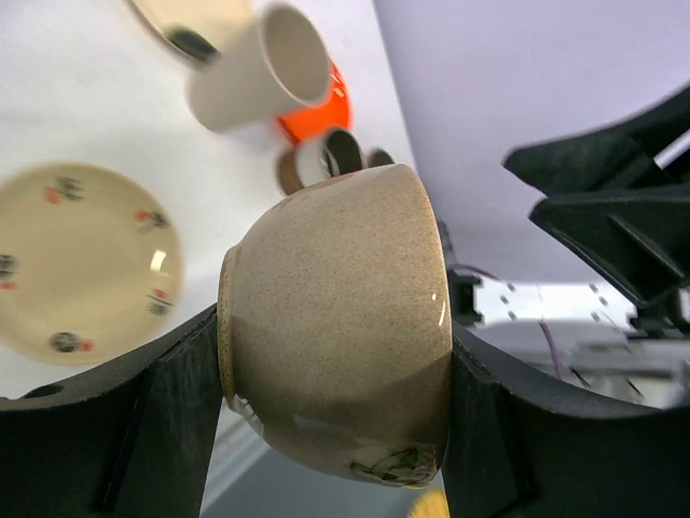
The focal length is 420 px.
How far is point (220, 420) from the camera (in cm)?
40.9
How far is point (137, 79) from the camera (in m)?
0.38
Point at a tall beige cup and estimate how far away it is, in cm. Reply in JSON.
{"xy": [334, 312], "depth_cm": 10.7}
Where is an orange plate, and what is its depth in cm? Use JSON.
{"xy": [303, 124], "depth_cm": 54.1}
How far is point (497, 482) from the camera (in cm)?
7.3
